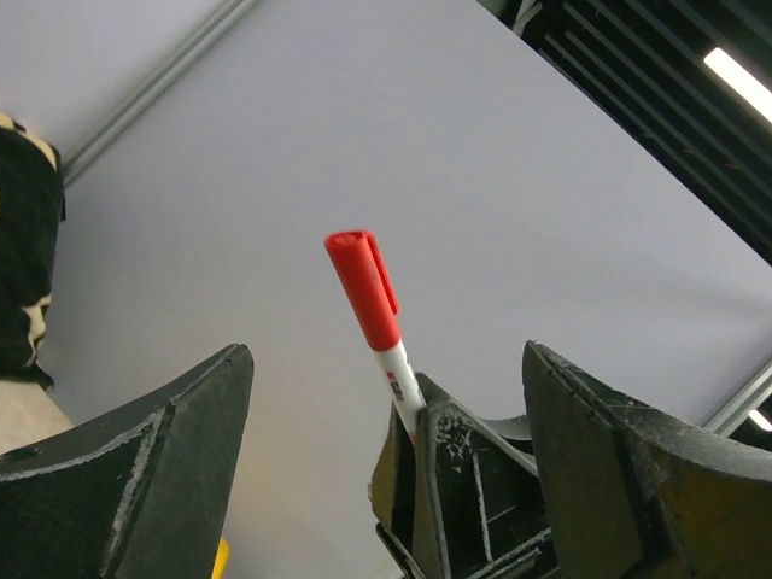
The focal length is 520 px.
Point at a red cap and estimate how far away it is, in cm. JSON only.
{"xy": [350, 246], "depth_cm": 14.5}
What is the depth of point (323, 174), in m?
0.853
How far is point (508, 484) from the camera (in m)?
0.216
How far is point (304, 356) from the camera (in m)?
0.834
